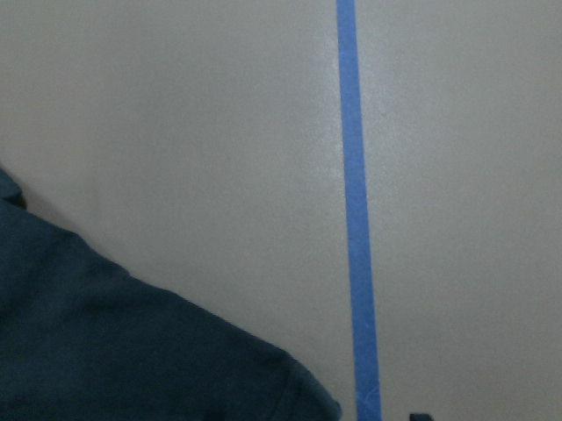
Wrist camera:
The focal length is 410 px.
Between the surface at (205, 274) and the surface at (247, 67), what's closest to the camera?
(A) the surface at (205, 274) (B) the surface at (247, 67)

A

For this image, determine the depth of the surface at (489, 382).
(A) 30.2 cm (B) 54.9 cm (C) 9.1 cm (D) 16.6 cm

D

The surface at (358, 103) is how far from the camera?
(A) 20.8 cm (B) 5.5 cm (C) 10.8 cm (D) 2.9 cm

A

Work out how far the surface at (409, 201) is from the camera's viewpoint.
(A) 40.3 cm (B) 19.1 cm

B

How far is the surface at (358, 103) located from the surface at (247, 67)?
(A) 46.8 cm (B) 6.3 cm (C) 12.3 cm (D) 24.0 cm

B

how far away is the surface at (500, 126) from the surface at (489, 382)
(A) 25.3 cm (B) 17.4 cm (C) 8.2 cm (D) 12.0 cm

D

